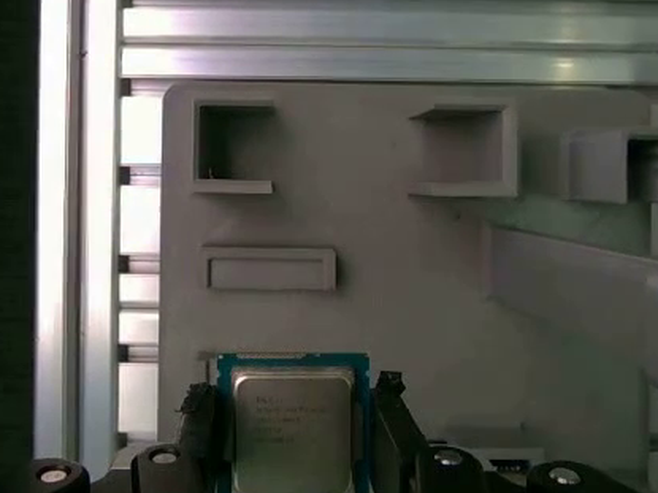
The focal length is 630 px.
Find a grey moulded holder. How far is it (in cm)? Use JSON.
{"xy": [470, 132], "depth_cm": 26.9}
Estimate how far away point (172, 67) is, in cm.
28.5
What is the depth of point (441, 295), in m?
0.28
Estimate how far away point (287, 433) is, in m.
0.14
